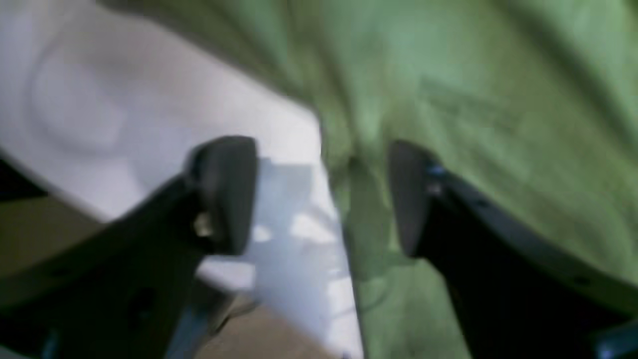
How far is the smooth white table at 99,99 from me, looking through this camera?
25.0 cm
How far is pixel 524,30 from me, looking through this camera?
20.2 cm
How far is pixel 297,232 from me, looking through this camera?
23.9 cm
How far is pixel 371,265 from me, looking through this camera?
23.5 cm
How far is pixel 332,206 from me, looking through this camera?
23.2 cm
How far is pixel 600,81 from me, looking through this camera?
19.8 cm
